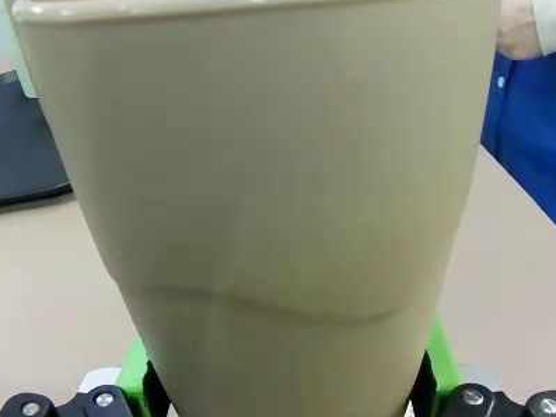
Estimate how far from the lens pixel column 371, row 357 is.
87 millimetres.
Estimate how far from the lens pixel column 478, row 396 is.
94 millimetres.
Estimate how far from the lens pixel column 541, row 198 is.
510 millimetres.
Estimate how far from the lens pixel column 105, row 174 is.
64 millimetres.
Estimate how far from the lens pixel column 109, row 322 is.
263 millimetres.
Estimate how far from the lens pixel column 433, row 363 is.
110 millimetres.
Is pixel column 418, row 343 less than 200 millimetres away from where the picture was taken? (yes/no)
Yes.
